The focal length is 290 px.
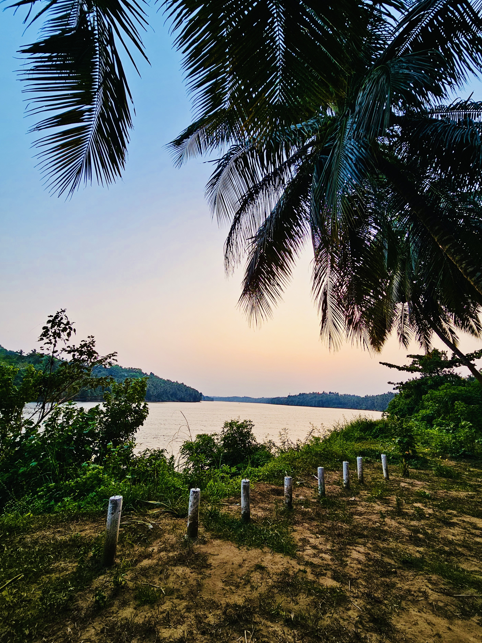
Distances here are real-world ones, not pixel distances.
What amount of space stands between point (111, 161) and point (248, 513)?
15.3ft

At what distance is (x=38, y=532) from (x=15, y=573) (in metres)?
1.03

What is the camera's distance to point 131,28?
1.29 m

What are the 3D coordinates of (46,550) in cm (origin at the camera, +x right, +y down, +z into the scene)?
(-216, 254, 325)

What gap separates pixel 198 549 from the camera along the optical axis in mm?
3481

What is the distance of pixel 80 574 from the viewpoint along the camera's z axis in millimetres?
2873

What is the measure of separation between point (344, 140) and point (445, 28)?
1.94 metres

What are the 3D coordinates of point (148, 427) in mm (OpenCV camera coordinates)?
(-5696, 6549, 18043)

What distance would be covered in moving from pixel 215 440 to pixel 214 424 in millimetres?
13758

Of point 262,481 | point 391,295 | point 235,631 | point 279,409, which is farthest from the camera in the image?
point 279,409

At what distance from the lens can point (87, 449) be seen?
600 cm

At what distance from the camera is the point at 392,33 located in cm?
414

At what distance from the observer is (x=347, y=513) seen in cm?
480

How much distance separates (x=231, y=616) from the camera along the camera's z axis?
2.42m

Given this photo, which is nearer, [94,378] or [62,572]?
[62,572]

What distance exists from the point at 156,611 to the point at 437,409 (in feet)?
44.1

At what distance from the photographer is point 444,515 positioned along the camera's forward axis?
4843 mm

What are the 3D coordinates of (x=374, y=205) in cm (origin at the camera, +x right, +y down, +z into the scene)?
(253, -221, 551)

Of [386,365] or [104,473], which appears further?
[386,365]

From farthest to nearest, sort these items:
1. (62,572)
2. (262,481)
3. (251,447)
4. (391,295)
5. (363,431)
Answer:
1. (363,431)
2. (251,447)
3. (391,295)
4. (262,481)
5. (62,572)

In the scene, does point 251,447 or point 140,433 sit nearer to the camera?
point 251,447

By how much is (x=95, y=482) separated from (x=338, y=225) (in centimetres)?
567

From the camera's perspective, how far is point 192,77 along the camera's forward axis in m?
1.65
